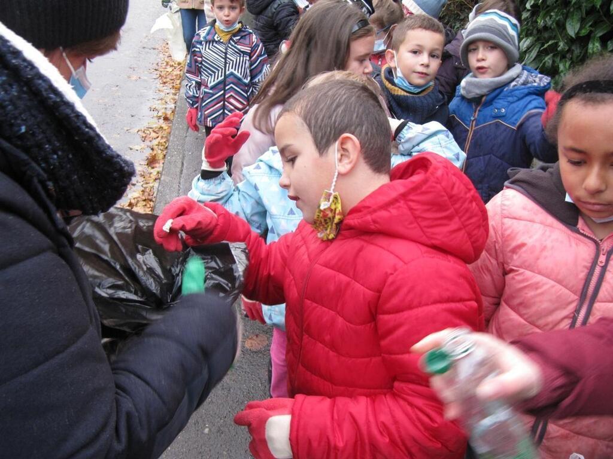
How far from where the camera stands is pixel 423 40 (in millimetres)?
3074

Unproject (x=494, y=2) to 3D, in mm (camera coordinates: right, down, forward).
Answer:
(1491, -1804, 3820)

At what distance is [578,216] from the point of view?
158cm

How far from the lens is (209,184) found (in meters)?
2.16

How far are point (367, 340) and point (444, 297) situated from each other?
0.28 metres

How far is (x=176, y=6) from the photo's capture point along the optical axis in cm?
696

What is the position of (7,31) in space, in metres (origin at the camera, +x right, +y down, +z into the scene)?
(-0.55, -0.37, 0.89)

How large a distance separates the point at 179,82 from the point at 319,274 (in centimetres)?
804

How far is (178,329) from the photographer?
1133 millimetres

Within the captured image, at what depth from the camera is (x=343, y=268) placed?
151cm

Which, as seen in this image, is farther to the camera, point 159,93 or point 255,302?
point 159,93

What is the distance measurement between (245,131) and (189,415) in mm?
1282

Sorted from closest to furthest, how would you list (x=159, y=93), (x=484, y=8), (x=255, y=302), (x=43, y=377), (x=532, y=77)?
(x=43, y=377), (x=255, y=302), (x=532, y=77), (x=484, y=8), (x=159, y=93)

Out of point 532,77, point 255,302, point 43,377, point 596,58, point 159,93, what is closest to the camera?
point 43,377

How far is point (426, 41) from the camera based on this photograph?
3.08 meters

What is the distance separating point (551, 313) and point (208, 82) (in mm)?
3726

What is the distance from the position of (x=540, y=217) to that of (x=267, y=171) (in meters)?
1.17

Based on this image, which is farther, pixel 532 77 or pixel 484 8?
pixel 484 8

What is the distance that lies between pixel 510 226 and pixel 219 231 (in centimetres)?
104

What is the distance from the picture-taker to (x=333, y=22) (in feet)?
8.45

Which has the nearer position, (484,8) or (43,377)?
(43,377)

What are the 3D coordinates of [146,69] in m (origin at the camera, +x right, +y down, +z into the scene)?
(-3.04, -3.05, 9.19)

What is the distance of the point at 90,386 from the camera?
2.93ft
